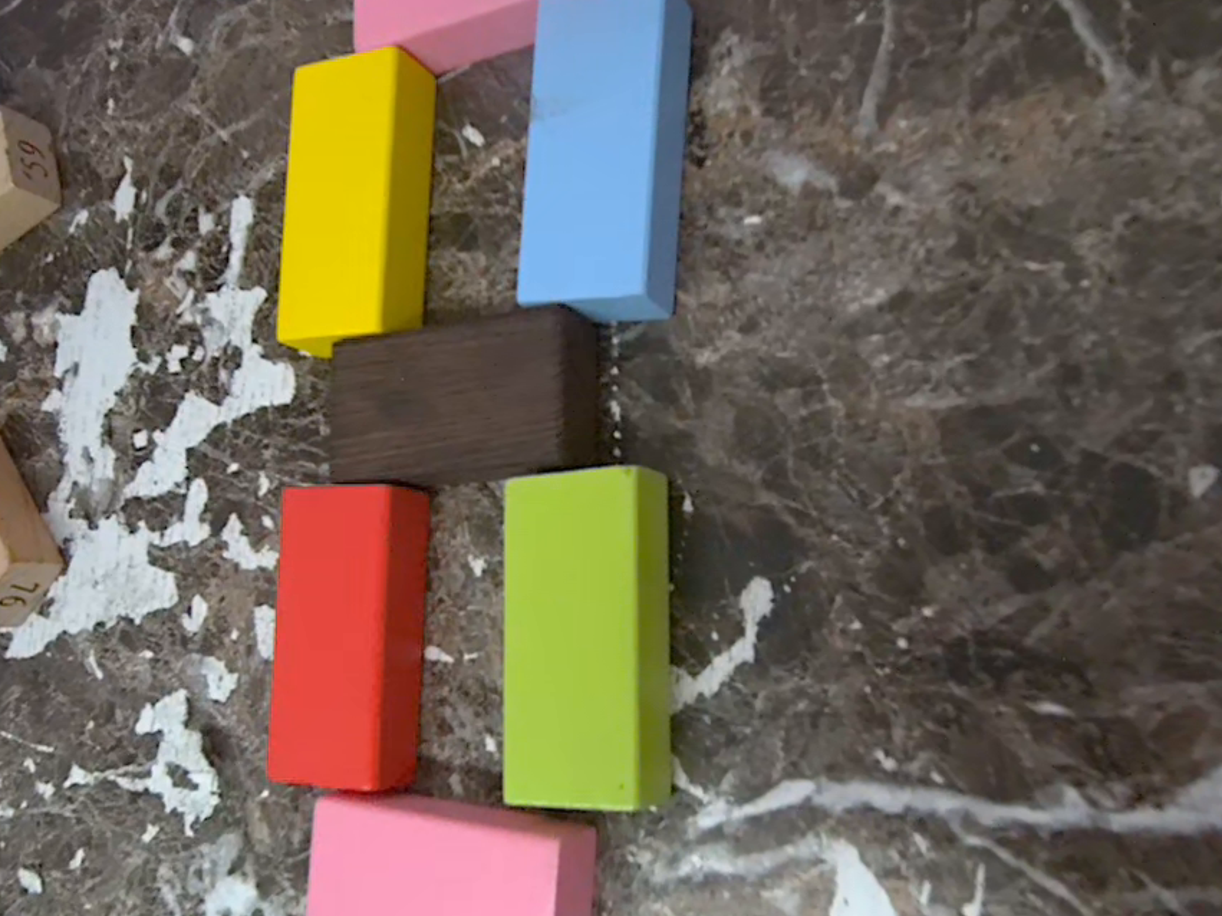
Could you tell me the width of the red block at (342, 645) (meters)? about 0.033 m
